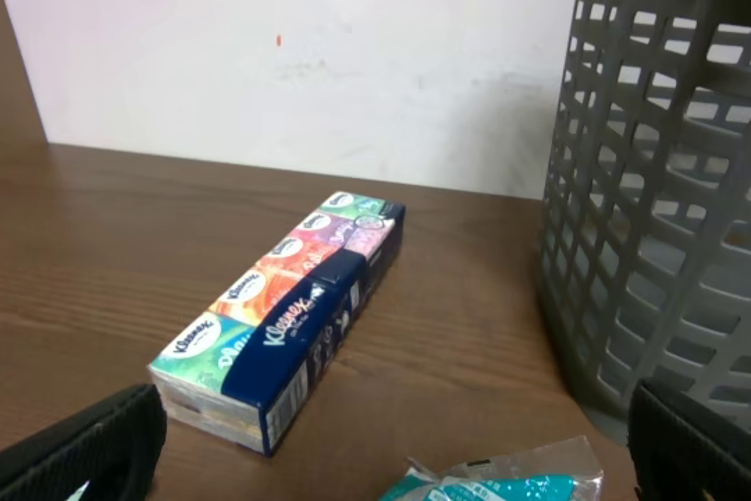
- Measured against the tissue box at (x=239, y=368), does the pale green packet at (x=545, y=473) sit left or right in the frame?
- Right.
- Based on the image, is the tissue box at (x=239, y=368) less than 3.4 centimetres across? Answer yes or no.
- No.
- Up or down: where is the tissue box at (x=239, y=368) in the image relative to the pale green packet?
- Up.
